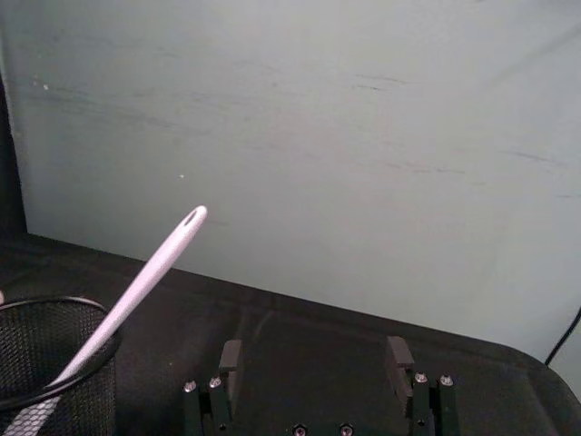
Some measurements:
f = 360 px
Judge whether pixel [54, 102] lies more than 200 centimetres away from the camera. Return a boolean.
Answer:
False
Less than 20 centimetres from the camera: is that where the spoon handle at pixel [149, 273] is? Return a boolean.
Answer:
True
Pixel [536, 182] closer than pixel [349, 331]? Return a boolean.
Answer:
False
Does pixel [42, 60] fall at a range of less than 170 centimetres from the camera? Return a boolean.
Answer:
True
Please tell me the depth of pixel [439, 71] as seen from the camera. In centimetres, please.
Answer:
61.5 centimetres
